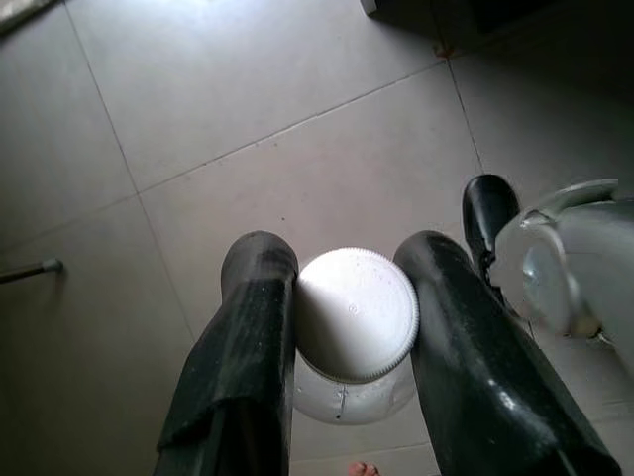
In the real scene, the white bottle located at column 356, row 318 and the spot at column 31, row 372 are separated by 113.6 cm, point to point.
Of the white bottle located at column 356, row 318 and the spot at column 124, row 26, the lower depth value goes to the white bottle located at column 356, row 318.
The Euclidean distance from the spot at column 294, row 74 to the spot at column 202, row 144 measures 19.9 cm.
